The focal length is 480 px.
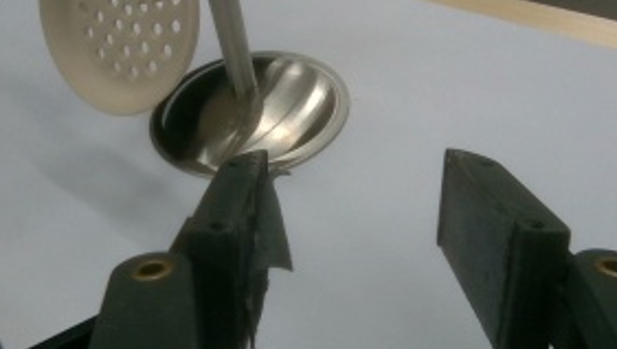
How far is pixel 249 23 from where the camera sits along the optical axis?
0.45 meters

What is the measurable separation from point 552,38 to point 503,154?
163mm

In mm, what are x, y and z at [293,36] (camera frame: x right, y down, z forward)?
(-14, -126, 429)

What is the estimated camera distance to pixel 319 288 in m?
0.25

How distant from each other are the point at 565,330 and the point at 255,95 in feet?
1.03

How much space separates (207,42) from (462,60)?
0.23 metres

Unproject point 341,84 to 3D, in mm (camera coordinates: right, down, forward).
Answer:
(26, -71, 373)

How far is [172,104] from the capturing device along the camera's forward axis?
1.179ft

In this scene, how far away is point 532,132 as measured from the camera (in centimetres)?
32.9

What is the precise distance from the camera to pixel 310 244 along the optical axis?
272 mm

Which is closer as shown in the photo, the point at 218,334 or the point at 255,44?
the point at 218,334

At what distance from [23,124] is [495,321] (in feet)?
1.24

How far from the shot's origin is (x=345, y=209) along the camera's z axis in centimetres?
28.9

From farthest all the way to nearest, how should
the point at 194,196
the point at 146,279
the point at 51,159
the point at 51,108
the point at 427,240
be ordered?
the point at 51,108, the point at 51,159, the point at 194,196, the point at 427,240, the point at 146,279

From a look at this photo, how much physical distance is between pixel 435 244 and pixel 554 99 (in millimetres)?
171

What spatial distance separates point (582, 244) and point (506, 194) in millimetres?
217

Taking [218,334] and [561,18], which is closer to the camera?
[218,334]

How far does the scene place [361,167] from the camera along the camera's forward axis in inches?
12.33

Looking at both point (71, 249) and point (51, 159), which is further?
point (51, 159)

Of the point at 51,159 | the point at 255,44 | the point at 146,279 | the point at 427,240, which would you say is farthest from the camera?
the point at 255,44

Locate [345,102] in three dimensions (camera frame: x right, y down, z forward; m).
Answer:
(0.028, -0.055, 0.359)

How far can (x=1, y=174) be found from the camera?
0.32m

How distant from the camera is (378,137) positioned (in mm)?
333
